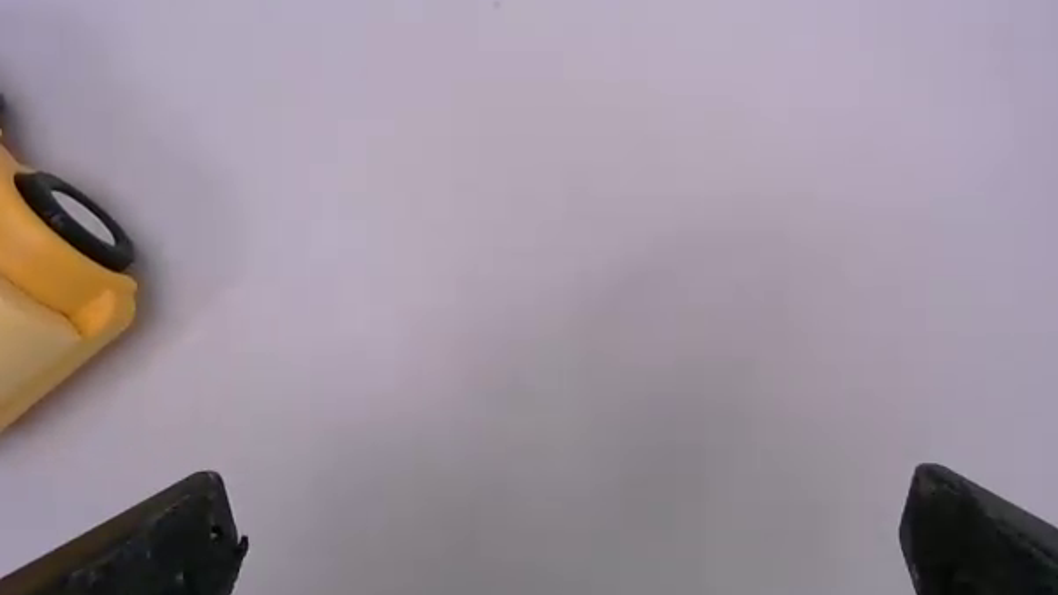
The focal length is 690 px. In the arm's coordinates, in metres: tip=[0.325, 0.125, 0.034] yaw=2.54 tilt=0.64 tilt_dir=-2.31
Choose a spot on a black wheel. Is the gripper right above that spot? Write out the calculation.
Black wheel: pixel (73, 213)
Going straight down, the gripper lands at: (542, 456)
Gap right in the image ≈ -0.104 m
Gap up in the image ≈ 0.055 m
Image right, in the arm's axes = (cos(yaw), sin(yaw)) = (cos(2.54), sin(2.54)) = (-0.824, 0.566)
Image up, in the arm's axes = (-sin(yaw), cos(yaw)) = (-0.566, -0.824)
Move = gap right · image right + gap up · image up = -0.104 · (-0.824, 0.566) + 0.055 · (-0.566, -0.824) = (0.055, -0.104) m
Target = tip + move = (0.325, 0.125) + (0.055, -0.104) = (0.380, 0.021) m
Distance to move = √(0.055² + (-0.104)²) = 0.118 m
Lined up (within 0.02 m)? 0.118 ≥ 0.02, so no
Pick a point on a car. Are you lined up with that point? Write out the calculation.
Car: pixel (67, 291)
Going straight down, the gripper lands at: (542, 456)
Gap right in the image ≈ -0.096 m
Gap up in the image ≈ 0.036 m
Image right, in the arm's axes = (cos(yaw), sin(yaw)) = (cos(2.54), sin(2.54)) = (-0.824, 0.566)
Image up, in the arm's axes = (-sin(yaw), cos(yaw)) = (-0.566, -0.824)
Move = gap right · image right + gap up · image up = -0.096 · (-0.824, 0.566) + 0.036 · (-0.566, -0.824) = (0.059, -0.084) m
Target = tip + move = (0.325, 0.125) + (0.059, -0.084) = (0.384, 0.041) m
Distance to move = √(0.059² + (-0.084)²) = 0.103 m
Lined up (within 0.02 m)? 0.103 ≥ 0.02, so no
